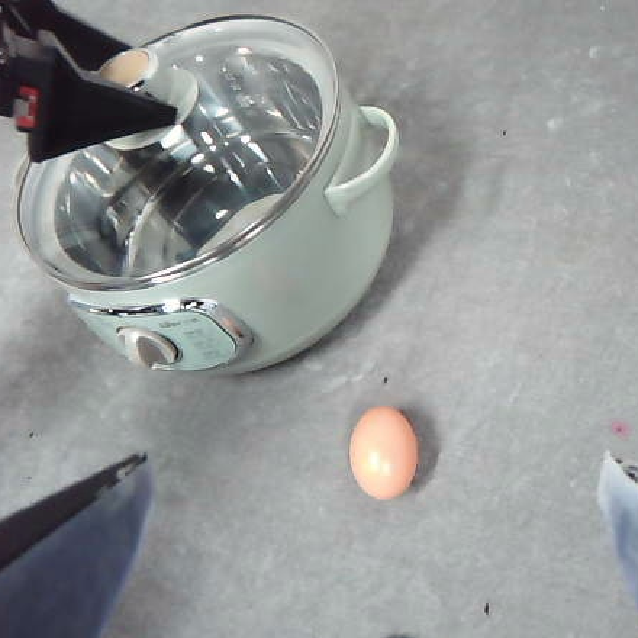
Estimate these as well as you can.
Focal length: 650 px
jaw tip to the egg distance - 26.4 cm.
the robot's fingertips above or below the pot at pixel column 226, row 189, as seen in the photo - Below.
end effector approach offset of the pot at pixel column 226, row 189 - 42.5 cm.
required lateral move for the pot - Left.
